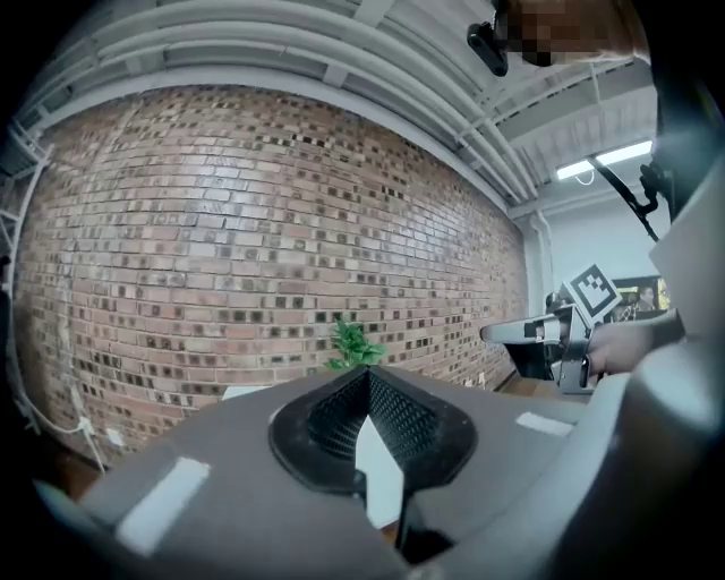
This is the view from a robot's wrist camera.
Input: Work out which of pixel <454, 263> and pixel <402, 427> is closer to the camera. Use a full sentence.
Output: Of pixel <454, 263> and pixel <402, 427>, nearest the camera position is pixel <402, 427>.
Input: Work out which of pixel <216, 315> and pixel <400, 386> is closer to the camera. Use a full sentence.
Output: Of pixel <216, 315> and pixel <400, 386>, nearest the camera position is pixel <400, 386>.
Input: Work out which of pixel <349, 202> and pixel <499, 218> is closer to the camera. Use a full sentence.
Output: Of pixel <349, 202> and pixel <499, 218>, nearest the camera position is pixel <349, 202>.
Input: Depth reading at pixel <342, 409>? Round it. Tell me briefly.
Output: The depth at pixel <342, 409> is 8 centimeters.
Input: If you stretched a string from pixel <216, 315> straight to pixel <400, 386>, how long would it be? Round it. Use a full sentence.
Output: Measured point to point, pixel <216, 315> and pixel <400, 386> are 72 centimeters apart.
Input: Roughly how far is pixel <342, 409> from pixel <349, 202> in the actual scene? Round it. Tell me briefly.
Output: Pixel <342, 409> and pixel <349, 202> are 88 centimeters apart.
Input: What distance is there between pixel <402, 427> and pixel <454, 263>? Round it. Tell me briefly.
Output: The distance separating pixel <402, 427> and pixel <454, 263> is roughly 131 centimeters.
